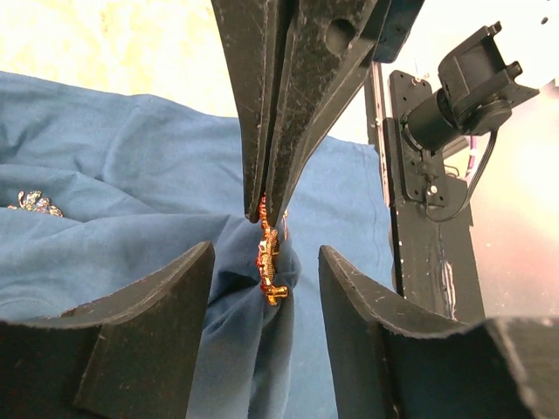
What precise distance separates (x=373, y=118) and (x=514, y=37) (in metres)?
0.168

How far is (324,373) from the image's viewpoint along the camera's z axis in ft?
0.999

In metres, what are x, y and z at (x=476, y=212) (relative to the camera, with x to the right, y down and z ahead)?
(0.265, 0.001, 0.453)

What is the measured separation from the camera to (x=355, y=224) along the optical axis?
36.8 centimetres

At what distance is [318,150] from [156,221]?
23.1 cm

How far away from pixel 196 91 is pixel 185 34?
0.074 meters

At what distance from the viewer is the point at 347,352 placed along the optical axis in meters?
0.087

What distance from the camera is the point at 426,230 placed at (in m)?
0.409

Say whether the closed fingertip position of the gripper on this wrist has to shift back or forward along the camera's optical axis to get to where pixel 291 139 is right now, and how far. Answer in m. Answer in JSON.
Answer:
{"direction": "back", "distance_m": 0.040}

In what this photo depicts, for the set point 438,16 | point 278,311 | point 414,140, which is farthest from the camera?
point 438,16

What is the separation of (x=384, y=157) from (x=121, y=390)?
1.360 feet

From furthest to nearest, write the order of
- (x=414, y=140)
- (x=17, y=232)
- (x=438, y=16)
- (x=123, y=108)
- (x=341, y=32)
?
(x=438, y=16), (x=414, y=140), (x=123, y=108), (x=17, y=232), (x=341, y=32)

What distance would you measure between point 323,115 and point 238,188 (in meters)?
0.203

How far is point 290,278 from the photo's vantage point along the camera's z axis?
14.4cm

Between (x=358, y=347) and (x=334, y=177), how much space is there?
0.315 metres

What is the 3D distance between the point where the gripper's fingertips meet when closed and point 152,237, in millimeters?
80

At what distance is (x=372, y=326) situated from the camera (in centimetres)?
6.6

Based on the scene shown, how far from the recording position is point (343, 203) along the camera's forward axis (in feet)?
1.218

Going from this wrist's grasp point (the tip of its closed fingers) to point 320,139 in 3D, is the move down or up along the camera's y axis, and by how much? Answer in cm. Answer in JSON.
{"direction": "up", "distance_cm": 4.8}

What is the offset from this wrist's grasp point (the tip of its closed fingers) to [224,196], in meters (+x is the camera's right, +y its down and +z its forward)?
(-0.045, -0.032, 0.174)

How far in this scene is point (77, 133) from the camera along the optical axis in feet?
0.963

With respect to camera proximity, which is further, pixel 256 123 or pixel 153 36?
pixel 153 36

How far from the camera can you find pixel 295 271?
5.80 inches

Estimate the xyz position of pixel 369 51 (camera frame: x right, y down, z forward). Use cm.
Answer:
(3.5, -6.2, 13.1)

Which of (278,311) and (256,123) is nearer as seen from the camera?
(256,123)

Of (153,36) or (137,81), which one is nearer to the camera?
(137,81)

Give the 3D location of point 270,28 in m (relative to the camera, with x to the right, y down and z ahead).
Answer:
(-0.002, -0.048, 0.088)
